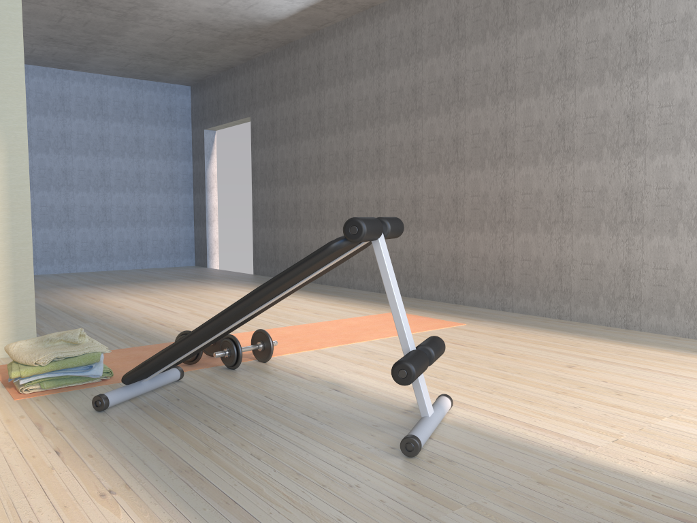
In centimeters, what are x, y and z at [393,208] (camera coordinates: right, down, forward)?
(42, -50, 573)

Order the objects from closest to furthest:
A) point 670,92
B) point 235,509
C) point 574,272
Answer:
point 235,509
point 670,92
point 574,272

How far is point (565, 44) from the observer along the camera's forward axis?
4.22 m

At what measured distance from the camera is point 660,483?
66.4 inches

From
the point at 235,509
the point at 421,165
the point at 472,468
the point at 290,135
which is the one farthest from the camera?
the point at 290,135

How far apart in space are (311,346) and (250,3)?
12.3ft

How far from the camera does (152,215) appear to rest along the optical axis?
9018 mm

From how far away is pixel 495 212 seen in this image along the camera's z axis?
4.78 metres

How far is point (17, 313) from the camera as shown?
3297 mm

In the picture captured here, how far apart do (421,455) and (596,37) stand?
3.33m

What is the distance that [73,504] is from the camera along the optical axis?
1.58 metres

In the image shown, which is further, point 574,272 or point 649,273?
point 574,272

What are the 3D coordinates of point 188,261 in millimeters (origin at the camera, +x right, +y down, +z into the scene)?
(-2487, -5, 9404)

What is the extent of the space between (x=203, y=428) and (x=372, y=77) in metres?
4.48

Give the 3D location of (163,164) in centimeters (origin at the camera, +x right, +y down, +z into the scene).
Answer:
(-278, -146, 908)

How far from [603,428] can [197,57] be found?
6.92m

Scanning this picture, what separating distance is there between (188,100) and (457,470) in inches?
337

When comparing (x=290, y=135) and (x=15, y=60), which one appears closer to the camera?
(x=15, y=60)

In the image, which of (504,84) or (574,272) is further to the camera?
(504,84)

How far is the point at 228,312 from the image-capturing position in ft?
7.12

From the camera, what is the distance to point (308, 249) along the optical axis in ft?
22.7

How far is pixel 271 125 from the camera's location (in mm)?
7417

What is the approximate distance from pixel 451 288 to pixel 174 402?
125 inches
